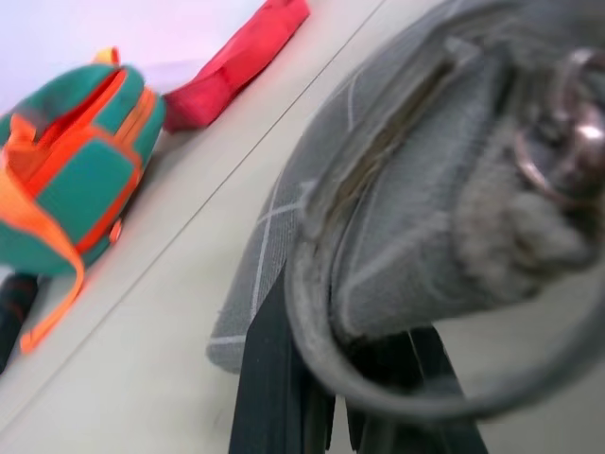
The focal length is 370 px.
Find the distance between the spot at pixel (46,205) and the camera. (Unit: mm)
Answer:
310 mm.
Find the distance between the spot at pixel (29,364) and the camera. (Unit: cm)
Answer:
30.0 cm.
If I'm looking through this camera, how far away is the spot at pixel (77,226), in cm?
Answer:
33.0 cm.
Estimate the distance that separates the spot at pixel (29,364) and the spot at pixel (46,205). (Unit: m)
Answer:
0.131 m.
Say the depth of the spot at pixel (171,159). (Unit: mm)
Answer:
448 mm.
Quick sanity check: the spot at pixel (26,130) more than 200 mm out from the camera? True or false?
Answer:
True.
